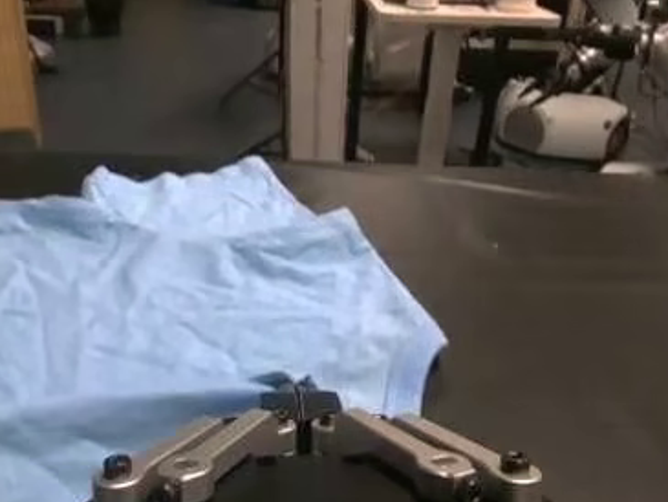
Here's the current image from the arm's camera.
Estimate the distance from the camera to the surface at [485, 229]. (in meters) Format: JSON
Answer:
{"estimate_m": 0.446}
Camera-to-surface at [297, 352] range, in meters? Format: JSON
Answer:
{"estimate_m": 0.317}
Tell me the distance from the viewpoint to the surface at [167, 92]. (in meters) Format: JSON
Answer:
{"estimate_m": 3.360}
